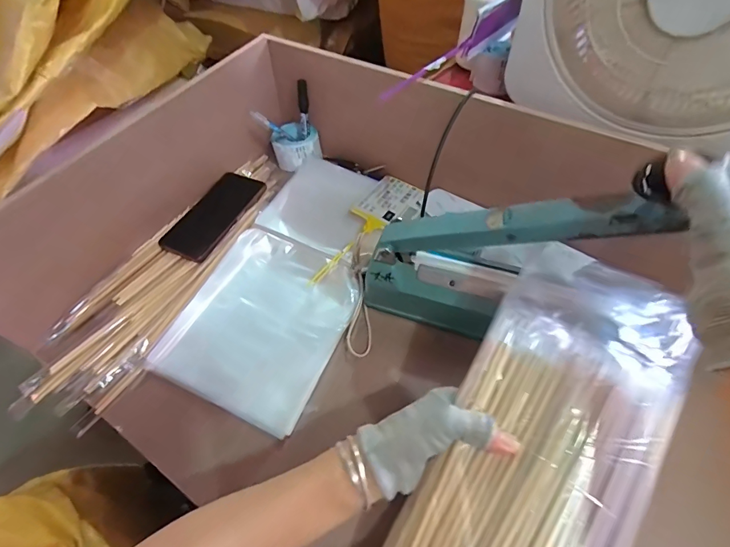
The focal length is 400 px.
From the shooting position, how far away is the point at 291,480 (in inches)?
12.68

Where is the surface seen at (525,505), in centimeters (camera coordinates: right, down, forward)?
(11.6, 16.8, 29.1)

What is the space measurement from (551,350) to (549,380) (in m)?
0.03

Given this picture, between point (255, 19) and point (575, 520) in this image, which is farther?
point (255, 19)

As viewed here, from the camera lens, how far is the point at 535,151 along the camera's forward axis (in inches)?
24.27

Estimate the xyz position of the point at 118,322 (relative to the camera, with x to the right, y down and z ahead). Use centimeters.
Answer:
(-30.5, 6.1, 49.7)

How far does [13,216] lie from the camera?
0.41m

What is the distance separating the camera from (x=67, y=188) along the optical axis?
444 millimetres

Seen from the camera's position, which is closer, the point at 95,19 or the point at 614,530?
the point at 614,530

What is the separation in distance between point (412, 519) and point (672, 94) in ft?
1.63

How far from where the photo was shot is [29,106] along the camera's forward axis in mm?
666

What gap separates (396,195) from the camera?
60.8 centimetres

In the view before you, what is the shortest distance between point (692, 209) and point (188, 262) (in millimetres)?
534

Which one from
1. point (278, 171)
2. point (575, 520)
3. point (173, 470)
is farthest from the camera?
point (278, 171)

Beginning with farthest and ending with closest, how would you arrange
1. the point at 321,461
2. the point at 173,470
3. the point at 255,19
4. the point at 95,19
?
the point at 255,19 → the point at 95,19 → the point at 173,470 → the point at 321,461

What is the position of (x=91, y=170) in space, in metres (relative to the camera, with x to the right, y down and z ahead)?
(-0.309, -0.117, 0.453)

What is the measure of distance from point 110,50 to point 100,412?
734mm

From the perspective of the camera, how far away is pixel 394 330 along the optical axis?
1.634 feet

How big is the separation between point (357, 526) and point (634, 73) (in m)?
0.56

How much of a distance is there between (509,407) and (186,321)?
384 millimetres

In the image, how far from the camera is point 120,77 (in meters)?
0.86

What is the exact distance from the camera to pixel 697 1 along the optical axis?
14.37 inches

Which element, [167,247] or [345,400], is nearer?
[345,400]
